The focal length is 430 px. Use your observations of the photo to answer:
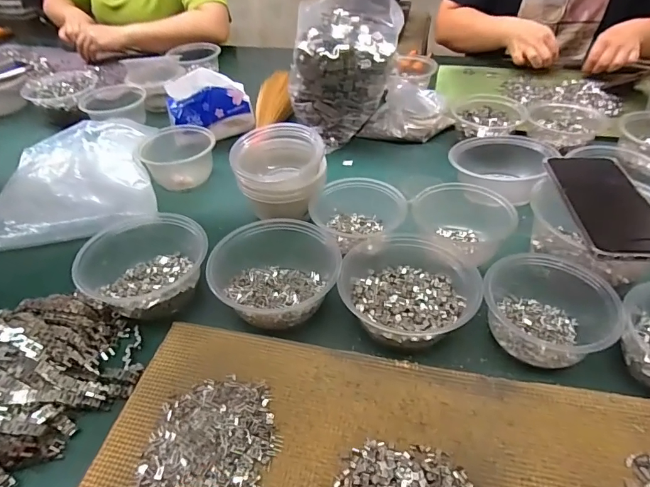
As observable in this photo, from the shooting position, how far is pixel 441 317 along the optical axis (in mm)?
413

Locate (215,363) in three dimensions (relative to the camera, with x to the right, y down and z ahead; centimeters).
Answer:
(-10.5, 11.4, 40.6)

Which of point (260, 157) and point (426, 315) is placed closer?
point (426, 315)

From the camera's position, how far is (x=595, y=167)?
478mm

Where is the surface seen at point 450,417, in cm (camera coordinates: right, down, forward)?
(10.8, 14.9, 37.0)

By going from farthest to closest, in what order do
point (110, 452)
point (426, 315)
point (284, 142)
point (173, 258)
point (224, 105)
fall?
point (224, 105) → point (284, 142) → point (173, 258) → point (426, 315) → point (110, 452)

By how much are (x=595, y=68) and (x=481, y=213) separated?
0.492 m

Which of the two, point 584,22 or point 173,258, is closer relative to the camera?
point 173,258

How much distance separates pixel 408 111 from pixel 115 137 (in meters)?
0.480

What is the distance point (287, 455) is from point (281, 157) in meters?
0.374

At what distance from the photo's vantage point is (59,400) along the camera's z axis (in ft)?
1.208

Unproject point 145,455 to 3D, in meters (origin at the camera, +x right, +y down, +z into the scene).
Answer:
(-0.145, 0.171, 0.340)

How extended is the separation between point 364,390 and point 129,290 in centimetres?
28.0

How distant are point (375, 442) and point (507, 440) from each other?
107mm

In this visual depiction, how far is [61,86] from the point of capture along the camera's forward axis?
811 millimetres

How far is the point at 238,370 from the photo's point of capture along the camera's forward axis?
400 millimetres

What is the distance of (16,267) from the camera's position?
20.80 inches

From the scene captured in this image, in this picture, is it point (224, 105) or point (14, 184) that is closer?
point (14, 184)

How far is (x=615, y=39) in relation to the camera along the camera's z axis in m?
0.809

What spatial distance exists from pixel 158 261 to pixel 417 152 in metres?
0.439

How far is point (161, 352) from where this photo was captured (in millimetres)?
419

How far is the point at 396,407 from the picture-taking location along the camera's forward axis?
0.378 m

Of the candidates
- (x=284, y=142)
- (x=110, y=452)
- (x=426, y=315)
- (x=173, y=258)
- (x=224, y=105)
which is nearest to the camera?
(x=110, y=452)
